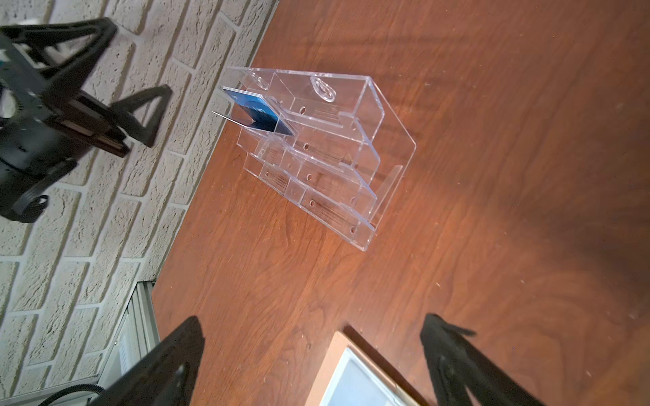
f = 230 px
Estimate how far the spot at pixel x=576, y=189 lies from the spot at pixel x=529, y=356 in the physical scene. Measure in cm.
10 cm

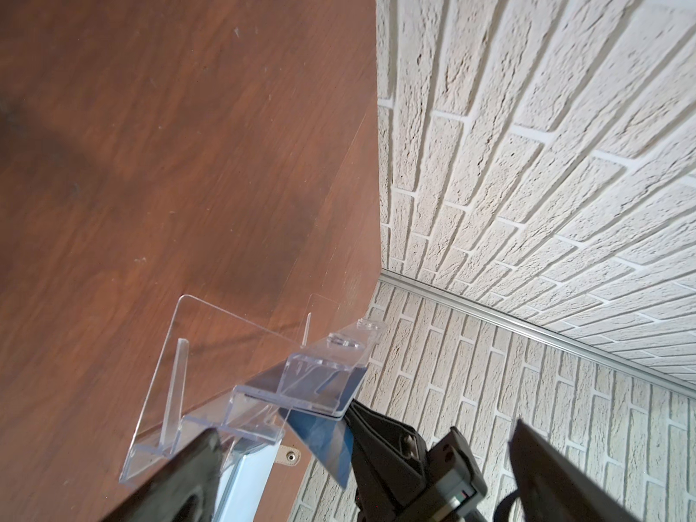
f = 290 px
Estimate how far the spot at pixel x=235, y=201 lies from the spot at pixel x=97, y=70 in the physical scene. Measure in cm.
8 cm

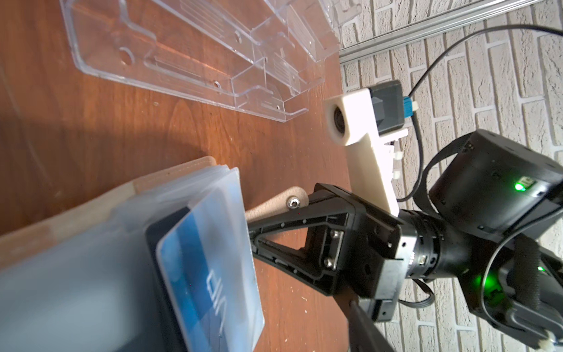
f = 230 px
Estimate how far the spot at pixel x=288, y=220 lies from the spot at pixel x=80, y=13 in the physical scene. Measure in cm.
14 cm

